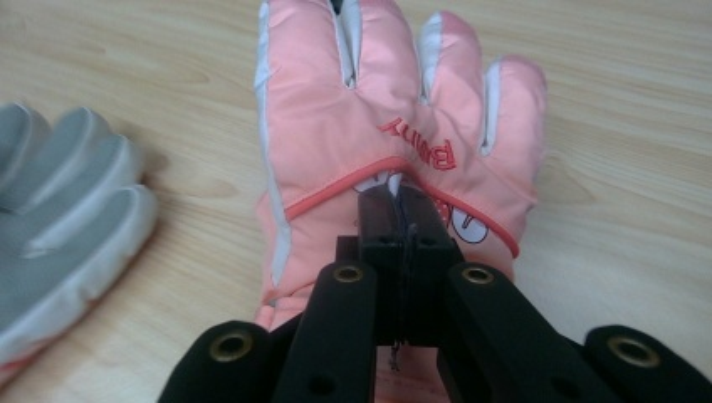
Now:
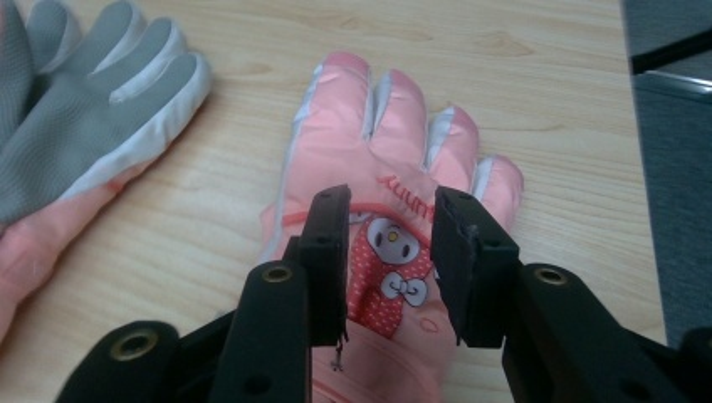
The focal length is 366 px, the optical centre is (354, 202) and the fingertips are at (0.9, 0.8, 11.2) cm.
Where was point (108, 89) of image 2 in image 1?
[29, 239]
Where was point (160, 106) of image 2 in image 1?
[75, 268]
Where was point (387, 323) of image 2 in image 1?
out of view
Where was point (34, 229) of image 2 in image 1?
out of view
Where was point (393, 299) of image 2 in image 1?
out of view
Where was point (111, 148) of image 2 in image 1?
[9, 324]
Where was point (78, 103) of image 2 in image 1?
out of view
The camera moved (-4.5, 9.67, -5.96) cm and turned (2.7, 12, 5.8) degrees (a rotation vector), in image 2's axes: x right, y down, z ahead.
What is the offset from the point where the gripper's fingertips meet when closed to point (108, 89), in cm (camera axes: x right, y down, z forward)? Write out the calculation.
Same point in image 1: (29, 239)
Lens distortion: small
Without the rotation = (29, 239) rotated by (-2.7, -12, -5.8) degrees = (-138, 315)
Shift in x = -138 - 108 = -246 px
Pixels from centre = -138 - 354 = -492 px
Depth = (focal length * move right - pixels from centre * move ahead) / shift = (366 * (-4.5) - (-492) * (-5.96)) / (-246) = (-1647 - 2932.32) / (-246) = -4579.32 / (-246) = 18.6 cm
Right of the camera ≈ -12.7 cm
Down from the camera ≈ -5.8 cm
Offset = (right, down, depth) - fingertips = (-12.7, -5.8, 18.6) - (0.9, 0.8, 11.2) = (-13.6, -6.6, 7.4) cm
Would closing now pinch that exact spot? no
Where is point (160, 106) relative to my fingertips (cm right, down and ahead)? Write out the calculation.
Same point in image 1: (75, 268)
Lens distortion: small
Without the rotation = (75, 268) rotated by (-2.7, -12, -5.8) degrees = (-65, 342)
Shift in y = 342 - 106 = 236 px
Pixels from centre = 342 - 202 = 140 px
Depth = (focal length * move down - pixels from centre * move ahead) / shift = (366 * 9.67 - 140 * (-5.96)) / 236 = (3539.22 - (-834.4)) / 236 = 4373.62 / 236 = 18.5 cm
Right of the camera = (x - centre x) * depth / focal length = (160 - 354) * 18.5 / 366 = -9.8 cm
Down from the camera = (y - centre y) * depth / focal length = (106 - 202) * 18.5 / 366 = -4.9 cm
Offset = (right, down, depth) - fingertips = (-9.8, -4.9, 18.5) - (0.9, 0.8, 11.2) = (-10.7, -5.7, 7.3) cm
Would closing now pinch that exact spot? no
